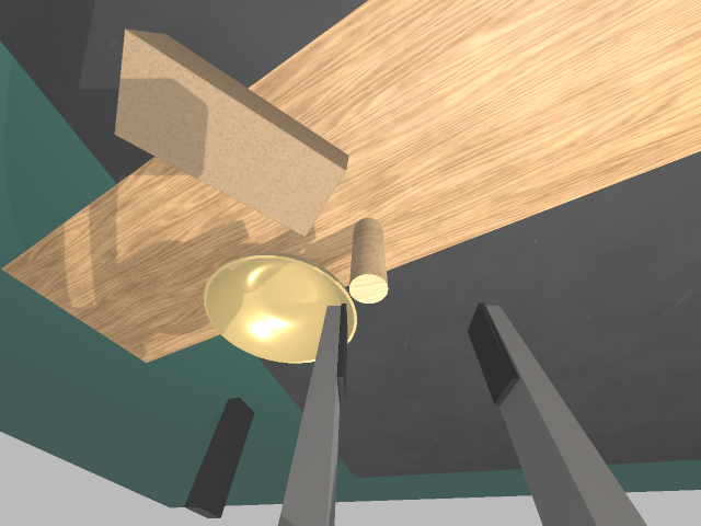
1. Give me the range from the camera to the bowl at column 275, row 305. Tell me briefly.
I'd say 33.4 cm.
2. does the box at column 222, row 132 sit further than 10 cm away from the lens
yes
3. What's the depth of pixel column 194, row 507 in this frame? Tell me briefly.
173.2 cm.
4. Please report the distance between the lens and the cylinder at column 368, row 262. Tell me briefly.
Looks like 20.6 cm.
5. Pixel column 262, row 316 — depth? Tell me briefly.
Maybe 33.9 cm.
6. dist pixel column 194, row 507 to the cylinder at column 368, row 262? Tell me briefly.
Best guess: 237.5 cm.
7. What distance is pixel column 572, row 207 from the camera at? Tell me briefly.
Roughly 25.0 cm.
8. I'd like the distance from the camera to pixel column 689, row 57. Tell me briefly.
The depth is 18.4 cm.
